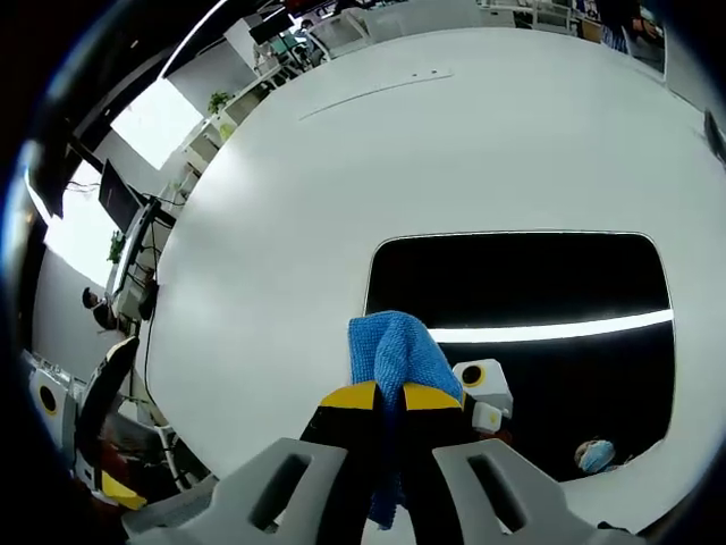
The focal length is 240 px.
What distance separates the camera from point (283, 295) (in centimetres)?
19.2

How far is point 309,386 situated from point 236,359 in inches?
3.50

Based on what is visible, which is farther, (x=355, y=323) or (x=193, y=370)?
(x=193, y=370)

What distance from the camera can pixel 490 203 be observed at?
0.512 ft

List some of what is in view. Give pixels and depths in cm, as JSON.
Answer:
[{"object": "blue cloth", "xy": [388, 346], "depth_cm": 10.8}]

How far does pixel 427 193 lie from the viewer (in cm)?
18.0

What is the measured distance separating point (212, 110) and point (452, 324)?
4933mm

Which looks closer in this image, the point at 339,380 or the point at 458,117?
the point at 339,380

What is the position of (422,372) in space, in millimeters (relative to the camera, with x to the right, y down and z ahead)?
(22, 45, 103)

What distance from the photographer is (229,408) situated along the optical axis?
16.8 cm

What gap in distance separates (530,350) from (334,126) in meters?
0.34

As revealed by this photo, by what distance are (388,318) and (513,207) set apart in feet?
0.40

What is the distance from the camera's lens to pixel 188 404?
191mm

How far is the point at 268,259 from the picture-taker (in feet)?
0.71

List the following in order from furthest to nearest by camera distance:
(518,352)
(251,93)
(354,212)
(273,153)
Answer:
1. (251,93)
2. (273,153)
3. (354,212)
4. (518,352)

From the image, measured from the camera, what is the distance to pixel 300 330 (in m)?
0.17

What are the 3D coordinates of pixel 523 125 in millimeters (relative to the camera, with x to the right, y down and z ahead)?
(156, -158, 175)

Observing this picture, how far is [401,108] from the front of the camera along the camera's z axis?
252 mm
